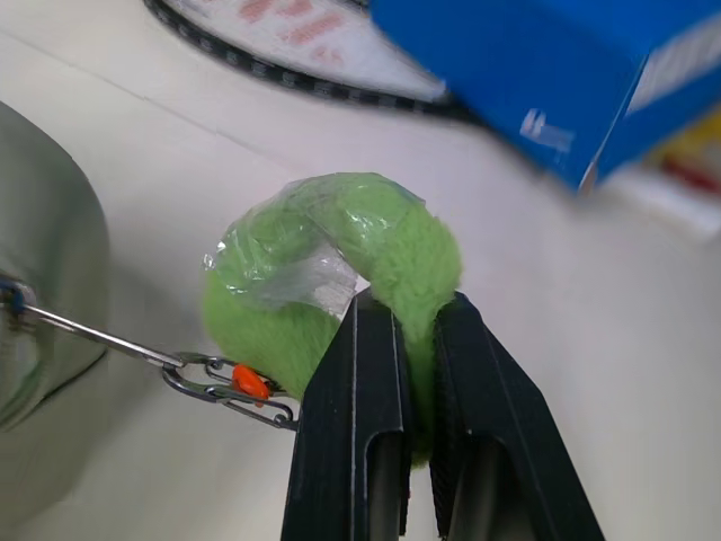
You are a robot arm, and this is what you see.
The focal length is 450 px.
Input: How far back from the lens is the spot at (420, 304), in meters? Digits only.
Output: 0.075
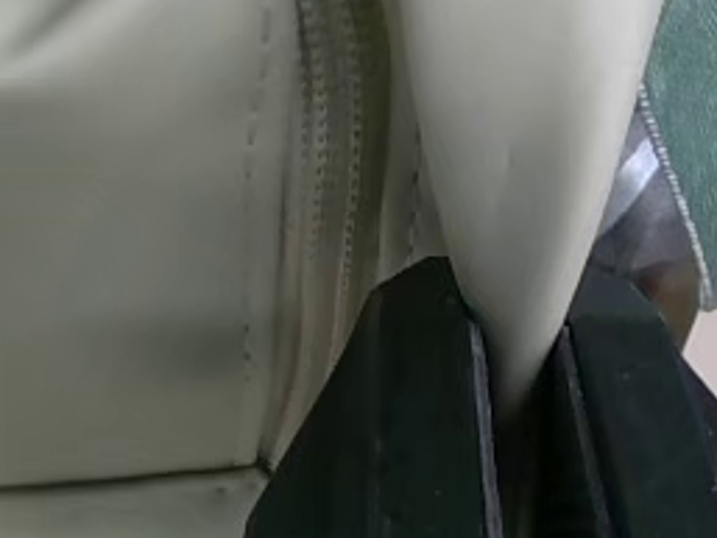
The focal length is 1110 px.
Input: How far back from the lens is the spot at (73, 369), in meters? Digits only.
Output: 0.113
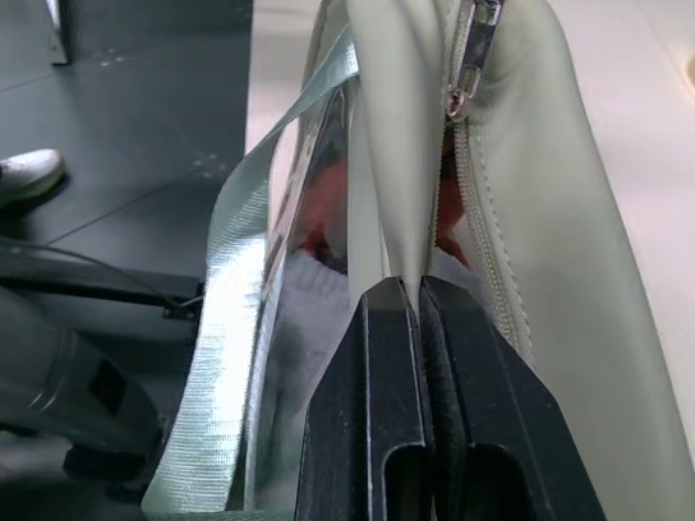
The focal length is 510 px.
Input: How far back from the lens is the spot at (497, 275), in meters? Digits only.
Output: 0.106
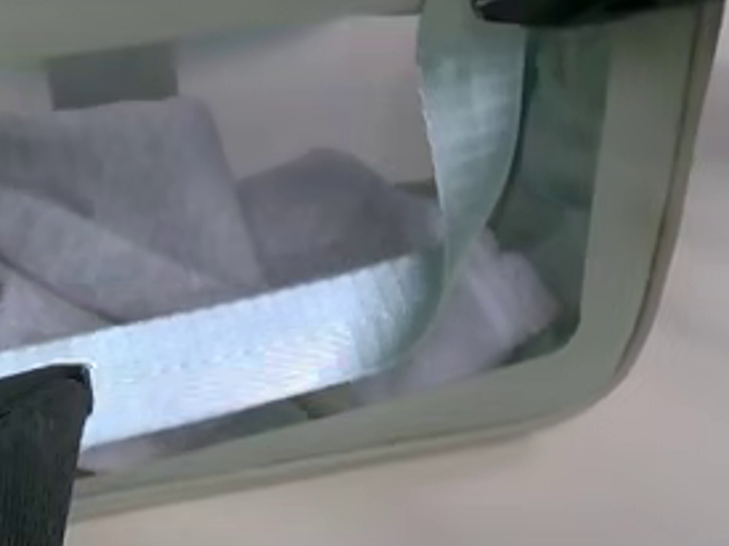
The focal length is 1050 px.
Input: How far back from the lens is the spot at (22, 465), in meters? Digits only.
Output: 0.084
